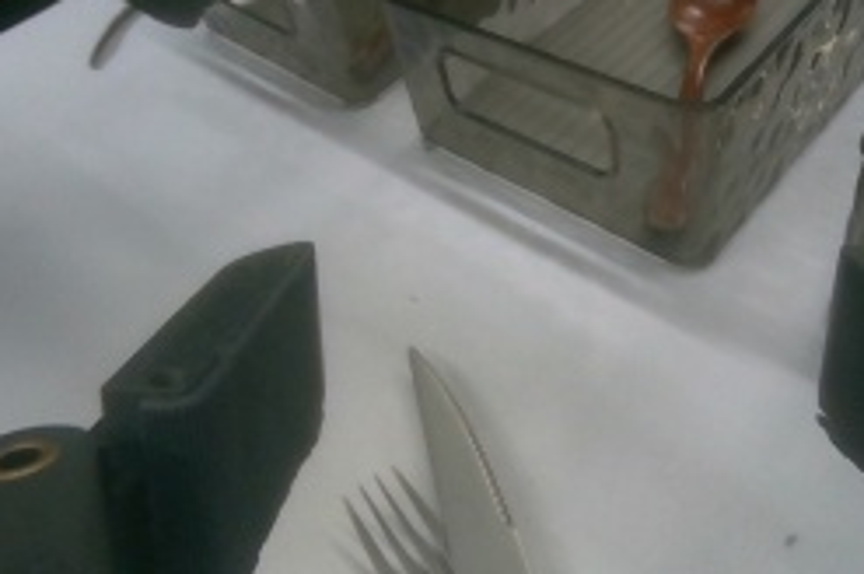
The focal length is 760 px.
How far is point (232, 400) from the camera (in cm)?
7.0
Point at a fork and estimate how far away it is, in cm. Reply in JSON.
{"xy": [404, 544], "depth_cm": 22.7}
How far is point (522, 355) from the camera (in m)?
0.266
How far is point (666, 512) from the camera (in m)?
0.221
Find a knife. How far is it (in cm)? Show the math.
Location: (484, 551)
Edges: (442, 511), (503, 495)
Apparent size = sqrt((503 - 442)^2 + (511 - 495)^2) = 63 px
Real size: about 1.8 cm
Distance from the camera = focal length * real size / apparent size = 760 * 1.8 / 63 = 21.7 cm
